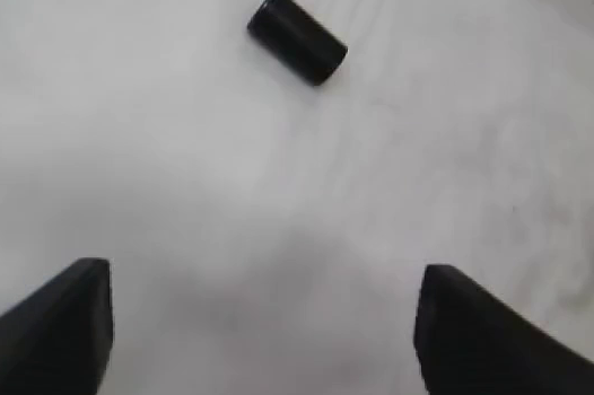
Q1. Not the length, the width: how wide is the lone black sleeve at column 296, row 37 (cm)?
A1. 1.9 cm

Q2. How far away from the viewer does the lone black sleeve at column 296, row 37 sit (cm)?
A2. 19.4 cm

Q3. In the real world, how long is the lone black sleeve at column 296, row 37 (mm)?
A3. 35 mm

